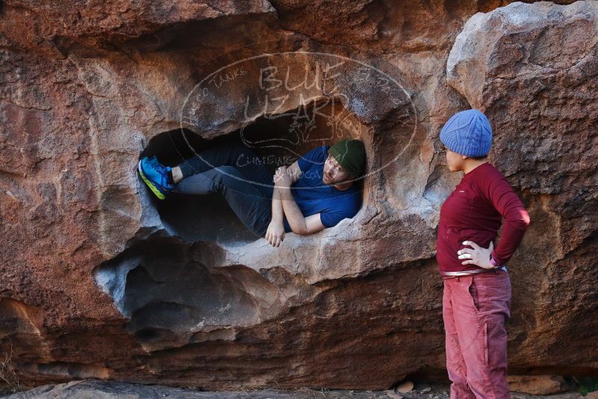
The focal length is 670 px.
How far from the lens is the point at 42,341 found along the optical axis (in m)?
3.22

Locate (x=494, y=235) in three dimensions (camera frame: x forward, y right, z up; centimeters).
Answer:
(232, 67, -12)

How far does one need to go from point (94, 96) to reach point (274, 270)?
3.47ft

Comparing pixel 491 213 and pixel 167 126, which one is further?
pixel 167 126

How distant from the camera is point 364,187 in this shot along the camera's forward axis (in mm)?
2943

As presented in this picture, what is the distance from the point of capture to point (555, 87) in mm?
2488

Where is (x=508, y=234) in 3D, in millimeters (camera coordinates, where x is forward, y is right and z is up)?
(2119, 660, -112)

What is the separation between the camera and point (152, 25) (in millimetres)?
2523

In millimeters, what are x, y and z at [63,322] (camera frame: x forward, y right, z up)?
(3061, -1069, -558)

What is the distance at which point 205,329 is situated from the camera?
3.18 m

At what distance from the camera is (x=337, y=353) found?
10.6 ft

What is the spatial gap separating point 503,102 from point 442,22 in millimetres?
406

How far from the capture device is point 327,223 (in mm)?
2898

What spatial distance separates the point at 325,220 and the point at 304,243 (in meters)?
0.14

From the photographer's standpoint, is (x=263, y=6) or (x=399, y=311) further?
(x=399, y=311)

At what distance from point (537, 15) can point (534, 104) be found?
33cm

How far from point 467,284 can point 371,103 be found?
2.78 ft

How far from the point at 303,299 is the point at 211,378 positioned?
77cm

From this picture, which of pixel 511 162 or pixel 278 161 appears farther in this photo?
pixel 278 161

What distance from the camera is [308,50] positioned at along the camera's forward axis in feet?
8.93

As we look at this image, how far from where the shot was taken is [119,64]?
2758 mm
